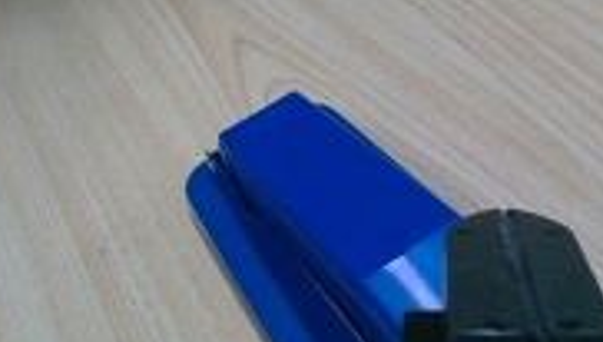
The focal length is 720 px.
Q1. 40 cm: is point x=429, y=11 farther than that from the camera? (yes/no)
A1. no

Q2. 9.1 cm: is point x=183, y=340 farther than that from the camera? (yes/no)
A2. yes

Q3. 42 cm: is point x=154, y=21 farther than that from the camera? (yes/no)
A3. no

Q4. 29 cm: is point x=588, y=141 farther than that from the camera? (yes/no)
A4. no

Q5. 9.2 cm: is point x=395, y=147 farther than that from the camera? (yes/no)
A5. yes

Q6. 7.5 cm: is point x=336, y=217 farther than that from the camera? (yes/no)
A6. yes

